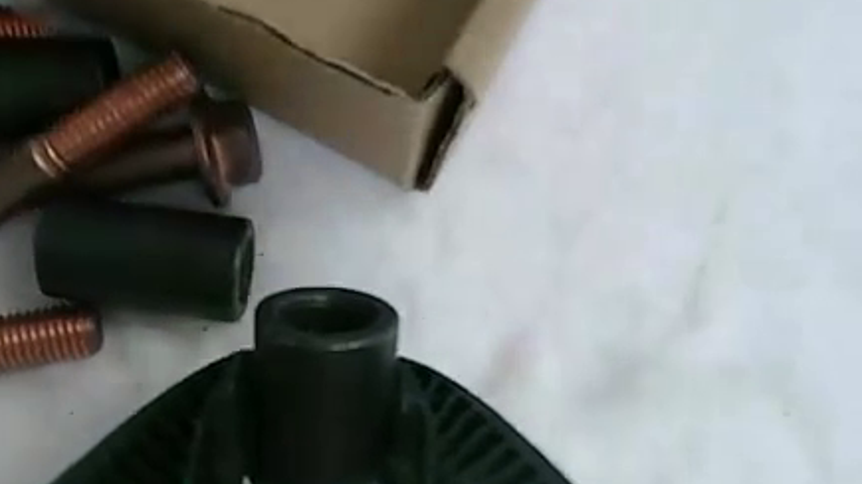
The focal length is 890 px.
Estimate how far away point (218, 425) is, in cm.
12.0
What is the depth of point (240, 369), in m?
0.129
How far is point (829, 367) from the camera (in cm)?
16.7
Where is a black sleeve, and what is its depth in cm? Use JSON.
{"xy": [322, 377], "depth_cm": 11.7}
